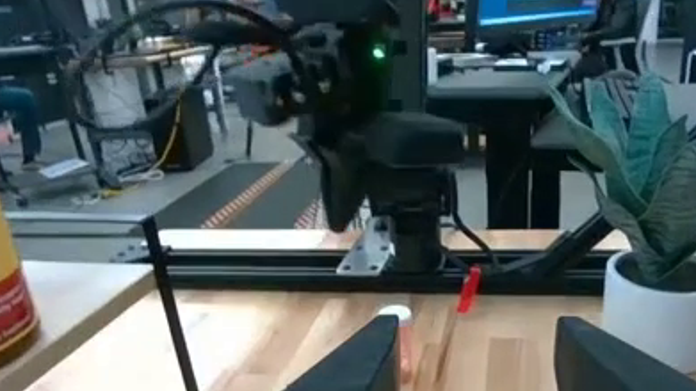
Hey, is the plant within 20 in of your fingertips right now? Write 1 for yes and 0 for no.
1

